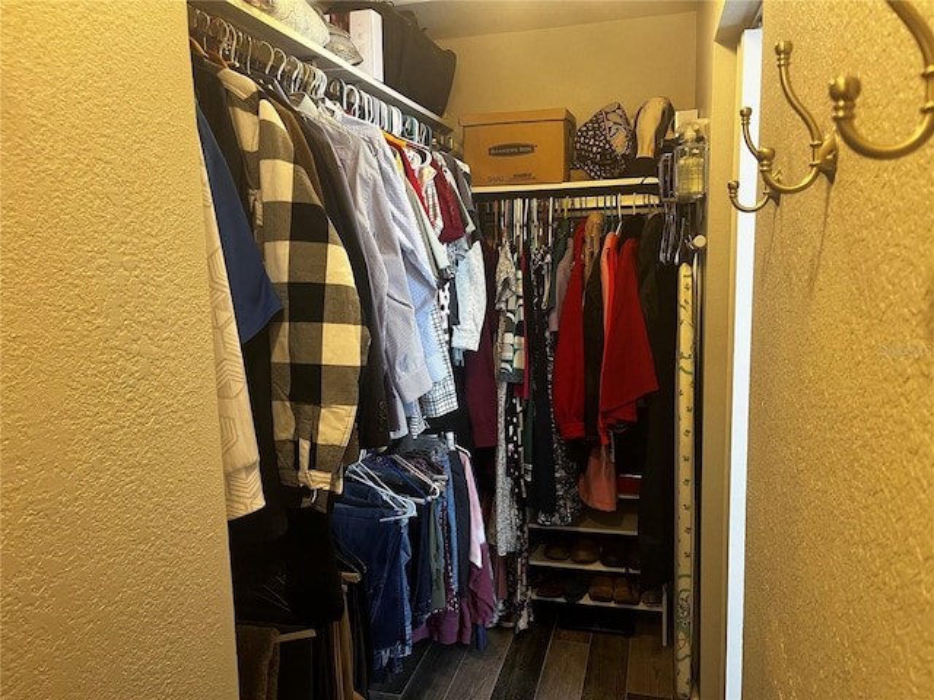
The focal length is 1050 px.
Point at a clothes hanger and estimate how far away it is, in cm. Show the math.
Position in the image: (383, 492)
Endpoints: (352, 464), (410, 516)
Size in pixels = √((410 − 352)² + (516 − 464)²) = 78 px
Physical size ≈ 20.6 cm
Distance = focal length × physical size ÷ size in pixels = 1050 × 20.6 ÷ 78 = 277.3 cm
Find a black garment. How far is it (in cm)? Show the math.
Position in the image: (657, 411)
Endpoints: (657, 216), (657, 586)
Size in pixels = 586 − 216 = 370 px
Physical size ≈ 107.0 cm
Distance = focal length × physical size ÷ size in pixels = 1050 × 107.0 ÷ 370 = 303.6 cm
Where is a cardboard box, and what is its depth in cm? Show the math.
Position in the image: (518, 146)
Endpoints: (464, 150), (572, 143)
Size in pixels = √((572 − 464)² + (150 − 143)²) = 108 px
Physical size ≈ 33.4 cm
Distance = focal length × physical size ÷ size in pixels = 1050 × 33.4 ÷ 108 = 324.7 cm
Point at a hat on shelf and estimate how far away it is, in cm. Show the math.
Position in the image: (651, 133)
Endpoints: (639, 175), (661, 98)
Size in pixels = √((661 − 639)² + (175 − 98)²) = 80 px
Physical size ≈ 24.3 cm
Distance = focal length × physical size ÷ size in pixels = 1050 × 24.3 ÷ 80 = 318.9 cm
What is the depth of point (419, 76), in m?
3.209
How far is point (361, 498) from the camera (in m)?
2.713
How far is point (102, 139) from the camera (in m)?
1.559
